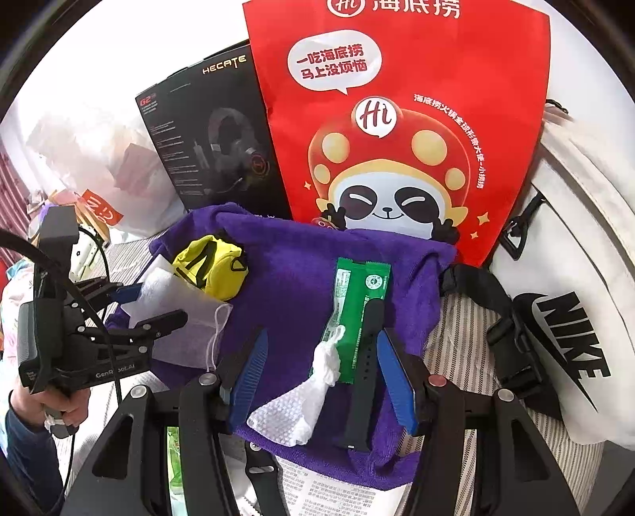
point (391, 464) range from camera: 12.0 cm.
farther item, point (410, 443) vs point (284, 109): Point (284, 109).
point (310, 444) depth estimate: 14.6 cm.
point (466, 166) distance from viewpoint: 15.3 cm.
camera-to-point (292, 119) distance: 18.7 cm.
camera-to-point (401, 324) distance: 20.5 cm.
